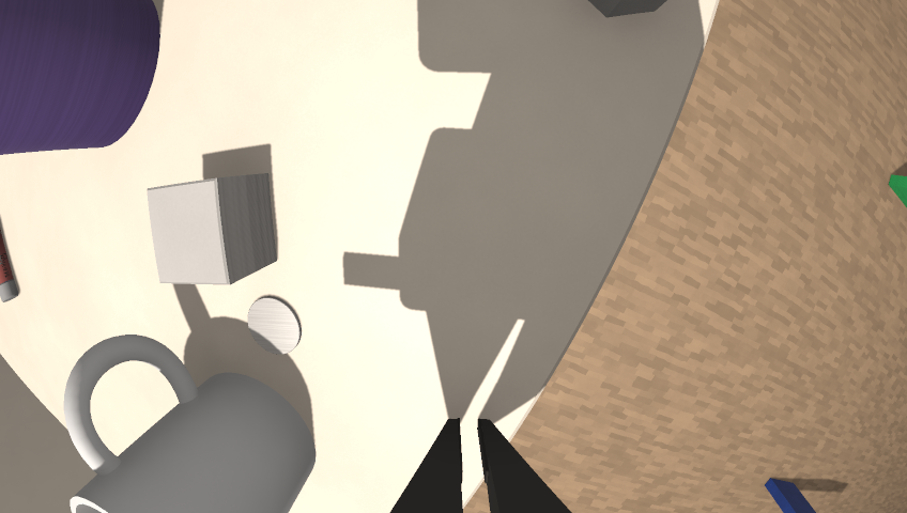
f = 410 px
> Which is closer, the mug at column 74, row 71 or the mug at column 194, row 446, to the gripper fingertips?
The mug at column 194, row 446
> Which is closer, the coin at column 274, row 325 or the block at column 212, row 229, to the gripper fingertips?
The coin
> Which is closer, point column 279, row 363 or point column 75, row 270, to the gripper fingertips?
Point column 279, row 363
